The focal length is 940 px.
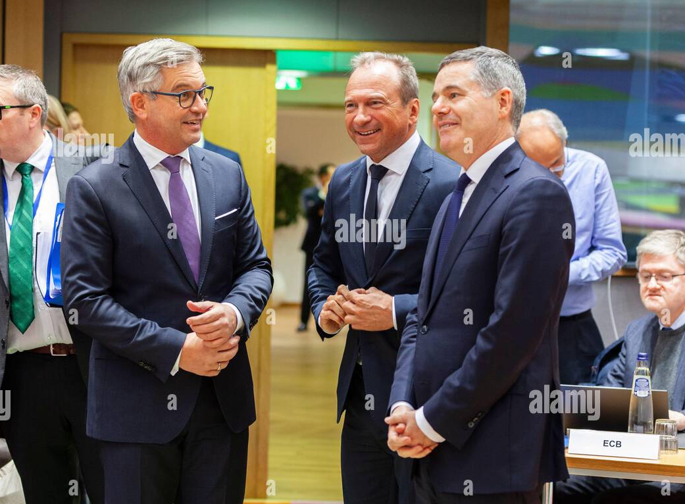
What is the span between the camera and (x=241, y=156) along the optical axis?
575 centimetres

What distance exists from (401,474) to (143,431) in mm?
757

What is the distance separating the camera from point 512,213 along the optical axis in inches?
90.0

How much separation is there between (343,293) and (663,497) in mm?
1538

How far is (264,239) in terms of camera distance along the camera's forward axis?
5.67m

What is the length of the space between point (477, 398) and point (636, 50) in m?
3.16

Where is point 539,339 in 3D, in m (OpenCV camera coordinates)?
(0.48, 0.21, 2.27)

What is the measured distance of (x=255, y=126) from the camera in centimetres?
573

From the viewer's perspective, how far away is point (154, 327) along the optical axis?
8.51ft

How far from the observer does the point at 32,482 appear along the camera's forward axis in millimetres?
3218

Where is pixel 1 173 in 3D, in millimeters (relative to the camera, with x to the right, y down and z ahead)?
(-1169, -270, 3260)

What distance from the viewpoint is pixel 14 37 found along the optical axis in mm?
5495

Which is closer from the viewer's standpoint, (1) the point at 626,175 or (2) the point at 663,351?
(2) the point at 663,351

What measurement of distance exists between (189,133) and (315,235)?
811 centimetres

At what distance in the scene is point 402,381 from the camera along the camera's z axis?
2504mm

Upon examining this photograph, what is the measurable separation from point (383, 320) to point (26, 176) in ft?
4.54

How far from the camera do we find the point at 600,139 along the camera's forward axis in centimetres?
483

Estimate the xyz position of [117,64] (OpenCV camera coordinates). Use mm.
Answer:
(-1357, -1133, 5720)

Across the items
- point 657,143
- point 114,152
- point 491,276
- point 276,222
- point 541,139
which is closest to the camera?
point 491,276

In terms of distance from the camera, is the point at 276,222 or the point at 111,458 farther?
the point at 276,222

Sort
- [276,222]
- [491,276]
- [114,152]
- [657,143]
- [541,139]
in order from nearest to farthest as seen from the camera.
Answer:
[491,276], [114,152], [541,139], [657,143], [276,222]

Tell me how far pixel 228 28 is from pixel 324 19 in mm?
577

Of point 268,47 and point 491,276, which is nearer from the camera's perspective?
point 491,276
